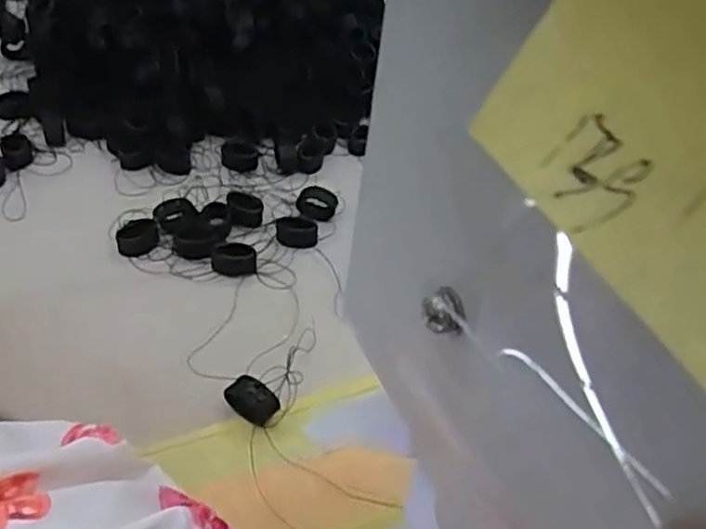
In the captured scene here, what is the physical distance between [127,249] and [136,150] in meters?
0.076

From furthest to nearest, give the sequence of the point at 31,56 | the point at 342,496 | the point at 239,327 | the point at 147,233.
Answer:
1. the point at 31,56
2. the point at 147,233
3. the point at 239,327
4. the point at 342,496

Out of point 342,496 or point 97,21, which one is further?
point 97,21

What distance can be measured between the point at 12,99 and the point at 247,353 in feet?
0.722

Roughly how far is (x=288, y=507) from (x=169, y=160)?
20.9 cm

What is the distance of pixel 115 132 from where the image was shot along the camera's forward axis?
15.39 inches

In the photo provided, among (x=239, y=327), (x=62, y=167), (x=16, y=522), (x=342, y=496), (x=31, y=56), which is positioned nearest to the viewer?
(x=16, y=522)

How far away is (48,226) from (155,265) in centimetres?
5.8

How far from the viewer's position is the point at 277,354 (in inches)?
11.46

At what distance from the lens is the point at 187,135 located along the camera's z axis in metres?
0.392

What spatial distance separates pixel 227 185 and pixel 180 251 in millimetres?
59

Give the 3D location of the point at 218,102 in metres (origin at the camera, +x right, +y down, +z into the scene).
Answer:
(-0.077, -0.093, 0.405)

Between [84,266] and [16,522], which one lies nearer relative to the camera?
[16,522]

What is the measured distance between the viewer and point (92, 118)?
392 millimetres

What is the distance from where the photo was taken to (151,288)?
31.7cm

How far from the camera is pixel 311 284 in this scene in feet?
1.080

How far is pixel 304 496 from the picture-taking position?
0.834 feet

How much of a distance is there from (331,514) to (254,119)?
0.240 meters

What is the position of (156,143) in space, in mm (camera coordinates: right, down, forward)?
(-107, -66, 384)

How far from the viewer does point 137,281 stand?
12.53 inches

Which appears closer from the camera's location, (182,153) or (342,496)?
(342,496)

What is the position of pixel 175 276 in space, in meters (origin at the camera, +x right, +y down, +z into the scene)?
(-0.082, 0.005, 0.324)

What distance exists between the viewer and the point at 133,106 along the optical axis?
0.392m
